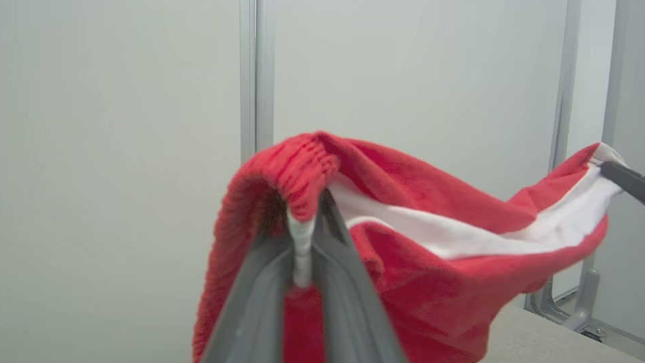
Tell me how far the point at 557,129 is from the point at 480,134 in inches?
15.24

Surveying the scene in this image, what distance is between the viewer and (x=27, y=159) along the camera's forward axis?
486mm

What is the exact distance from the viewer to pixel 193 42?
0.574m

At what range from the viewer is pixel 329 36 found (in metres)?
0.699

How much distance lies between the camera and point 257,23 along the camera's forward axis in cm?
62.4

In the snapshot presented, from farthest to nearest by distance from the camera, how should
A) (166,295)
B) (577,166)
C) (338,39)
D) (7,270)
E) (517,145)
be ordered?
(517,145), (338,39), (166,295), (7,270), (577,166)

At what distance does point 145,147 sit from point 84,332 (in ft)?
1.136

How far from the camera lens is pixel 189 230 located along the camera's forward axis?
2.045 ft

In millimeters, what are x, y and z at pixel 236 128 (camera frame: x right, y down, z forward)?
(-169, -103, 637)

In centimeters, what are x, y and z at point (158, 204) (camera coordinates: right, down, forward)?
(-30.0, 4.2, 59.0)

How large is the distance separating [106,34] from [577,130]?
139.1 centimetres

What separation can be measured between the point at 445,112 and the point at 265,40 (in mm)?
508

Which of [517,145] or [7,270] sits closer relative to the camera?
[7,270]

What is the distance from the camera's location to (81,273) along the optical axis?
0.545 m

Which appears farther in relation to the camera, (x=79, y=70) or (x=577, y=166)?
(x=79, y=70)

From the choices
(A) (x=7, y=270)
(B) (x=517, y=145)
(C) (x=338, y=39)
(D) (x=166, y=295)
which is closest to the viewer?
(A) (x=7, y=270)

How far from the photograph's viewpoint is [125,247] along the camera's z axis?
57.4 centimetres

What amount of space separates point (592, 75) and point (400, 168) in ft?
4.401

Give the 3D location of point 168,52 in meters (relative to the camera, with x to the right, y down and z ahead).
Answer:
(-0.269, -0.227, 0.559)

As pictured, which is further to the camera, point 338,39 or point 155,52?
point 338,39

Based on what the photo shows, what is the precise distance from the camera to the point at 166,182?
0.591 metres

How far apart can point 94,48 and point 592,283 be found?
1.483 meters

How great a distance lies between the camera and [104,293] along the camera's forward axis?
56.6 cm
